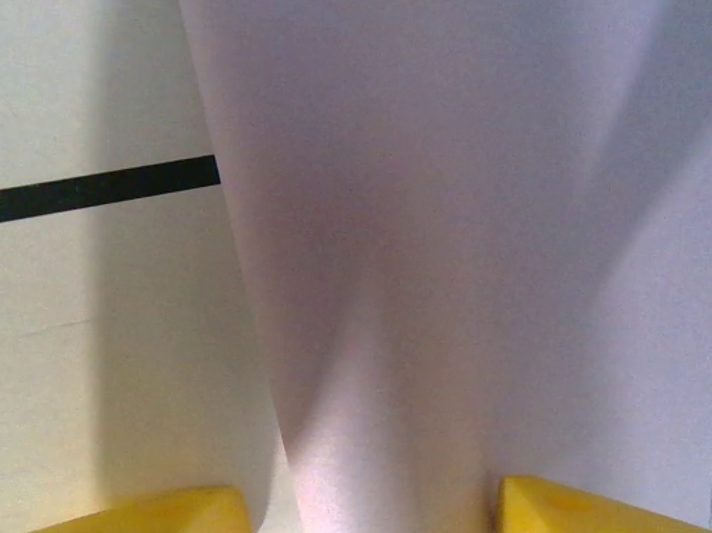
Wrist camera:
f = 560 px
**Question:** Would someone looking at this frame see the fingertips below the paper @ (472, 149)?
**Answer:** Yes.

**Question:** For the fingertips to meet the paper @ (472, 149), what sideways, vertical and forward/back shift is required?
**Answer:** Right by 1.6 centimetres; up by 5.5 centimetres; forward by 1.5 centimetres.

